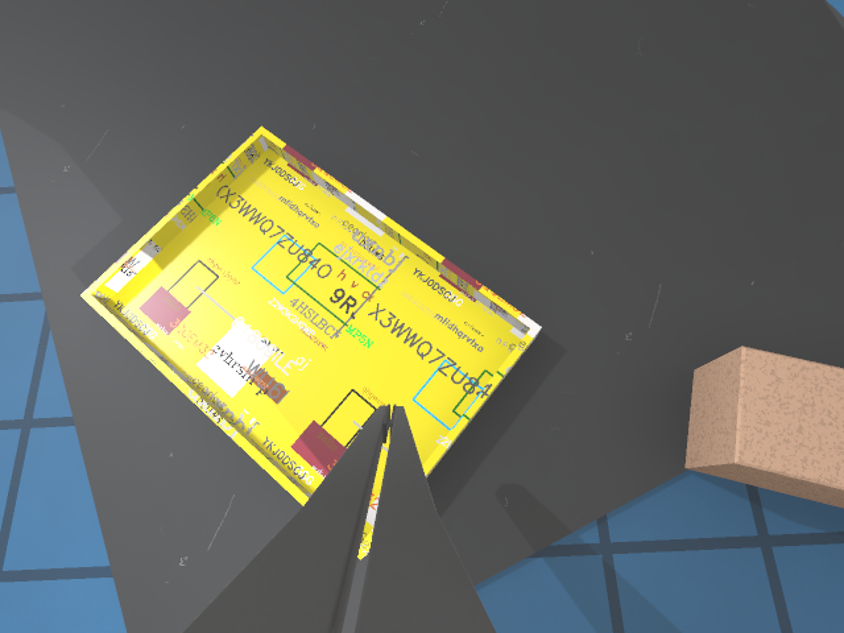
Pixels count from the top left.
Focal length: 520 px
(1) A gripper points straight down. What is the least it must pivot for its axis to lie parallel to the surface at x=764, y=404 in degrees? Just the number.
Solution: 90
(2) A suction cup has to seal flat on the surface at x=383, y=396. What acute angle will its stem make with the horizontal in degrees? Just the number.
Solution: 90
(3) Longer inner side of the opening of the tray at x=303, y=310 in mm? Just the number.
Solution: 151
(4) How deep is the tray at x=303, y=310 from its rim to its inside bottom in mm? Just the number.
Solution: 10
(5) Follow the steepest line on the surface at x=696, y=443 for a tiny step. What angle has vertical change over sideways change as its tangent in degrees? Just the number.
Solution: 90
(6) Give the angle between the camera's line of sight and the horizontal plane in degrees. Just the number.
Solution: 71
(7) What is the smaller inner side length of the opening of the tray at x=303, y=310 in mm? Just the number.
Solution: 101
